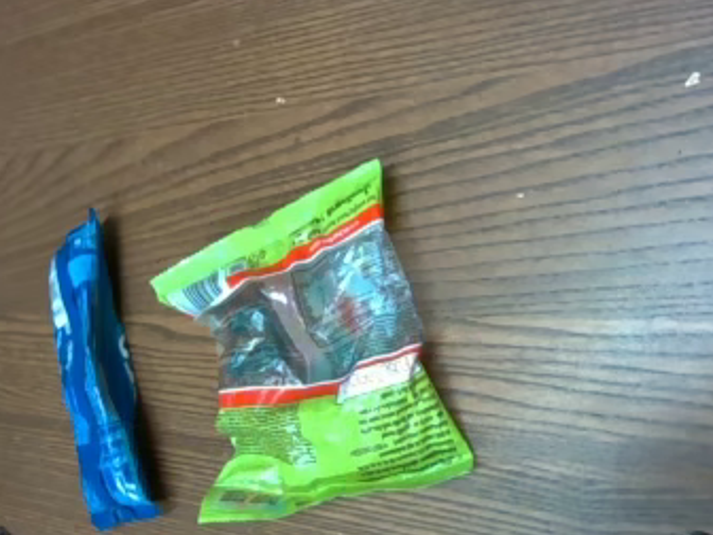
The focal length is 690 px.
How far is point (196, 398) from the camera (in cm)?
42.2
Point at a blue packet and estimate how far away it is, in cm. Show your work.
Location: (88, 330)
Edge pixels: (68, 234), (125, 522)
Span in the image = sqrt((125 - 68)^2 + (522 - 234)^2) = 294 px
Real span ≈ 18.6 cm
Depth = focal length * real span / span in the image = 690 * 18.6 / 294 = 43.7 cm
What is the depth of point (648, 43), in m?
0.31
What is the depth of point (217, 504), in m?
0.36
